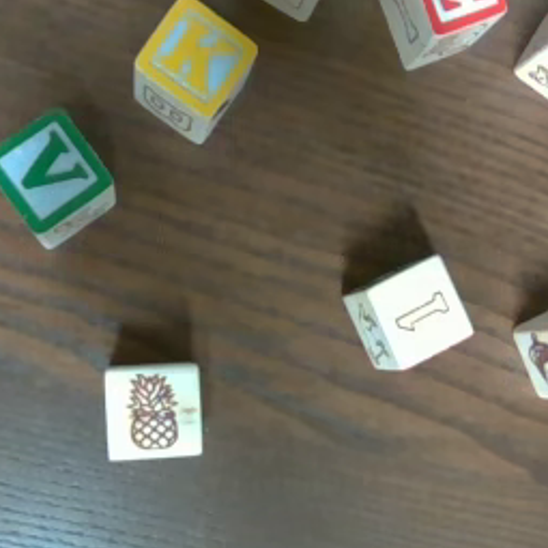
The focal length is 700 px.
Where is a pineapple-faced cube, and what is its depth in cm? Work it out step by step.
Location: (151, 390)
Edges: (151, 365), (157, 459)
Size in the image = √((157 - 151)² + (459 - 365)²) = 94 px
True size ≈ 3.0 cm
Distance from the camera = focal length · true size / size in the image = 700 · 3.0 / 94 = 22.3 cm
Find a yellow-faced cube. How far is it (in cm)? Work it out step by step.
Location: (198, 54)
Edges: (149, 39), (234, 98)
Size in the image = √((234 - 149)² + (98 - 39)²) = 103 px
True size ≈ 3.2 cm
Distance from the camera = focal length · true size / size in the image = 700 · 3.2 / 103 = 21.7 cm
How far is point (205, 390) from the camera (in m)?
0.256
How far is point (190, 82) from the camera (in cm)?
22.3
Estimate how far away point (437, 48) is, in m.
0.249
